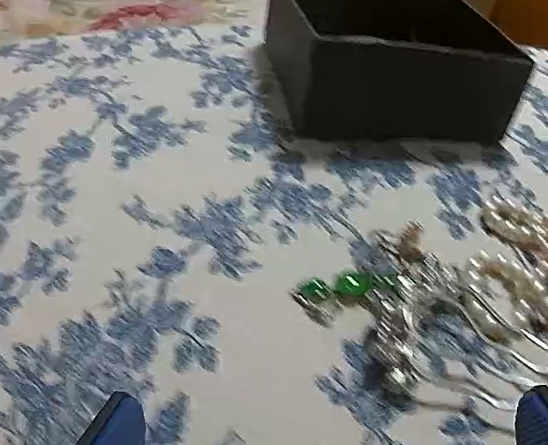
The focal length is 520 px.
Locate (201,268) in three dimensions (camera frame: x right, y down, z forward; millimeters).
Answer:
(-27, 17, 192)

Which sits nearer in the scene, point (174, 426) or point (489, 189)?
point (174, 426)

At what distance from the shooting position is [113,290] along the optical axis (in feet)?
0.591

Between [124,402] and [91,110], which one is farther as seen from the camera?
[91,110]

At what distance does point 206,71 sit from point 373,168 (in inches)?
5.03

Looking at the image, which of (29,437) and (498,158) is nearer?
(29,437)

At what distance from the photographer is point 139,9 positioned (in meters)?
1.129

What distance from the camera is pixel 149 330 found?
0.555ft

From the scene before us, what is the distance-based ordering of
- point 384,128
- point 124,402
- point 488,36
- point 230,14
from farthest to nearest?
1. point 230,14
2. point 488,36
3. point 384,128
4. point 124,402

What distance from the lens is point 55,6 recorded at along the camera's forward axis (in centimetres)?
110.7

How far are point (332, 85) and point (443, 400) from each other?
15.2 cm

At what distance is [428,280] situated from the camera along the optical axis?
196 millimetres

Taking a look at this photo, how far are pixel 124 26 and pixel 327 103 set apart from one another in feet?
3.161

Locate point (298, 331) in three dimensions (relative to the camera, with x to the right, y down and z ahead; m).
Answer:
(0.008, 0.038, 0.175)

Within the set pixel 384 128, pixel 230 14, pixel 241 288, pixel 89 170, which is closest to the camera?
pixel 241 288

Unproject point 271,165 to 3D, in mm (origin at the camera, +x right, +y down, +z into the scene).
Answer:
(-2, -27, 242)

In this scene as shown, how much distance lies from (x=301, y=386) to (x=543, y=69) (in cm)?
37.8

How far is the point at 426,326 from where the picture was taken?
7.10 inches

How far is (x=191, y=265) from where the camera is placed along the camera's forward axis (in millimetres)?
192

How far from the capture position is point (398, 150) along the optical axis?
0.264 metres

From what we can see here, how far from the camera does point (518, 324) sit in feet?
0.604

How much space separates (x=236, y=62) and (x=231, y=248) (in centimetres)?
16.6

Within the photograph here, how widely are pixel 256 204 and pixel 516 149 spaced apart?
169mm
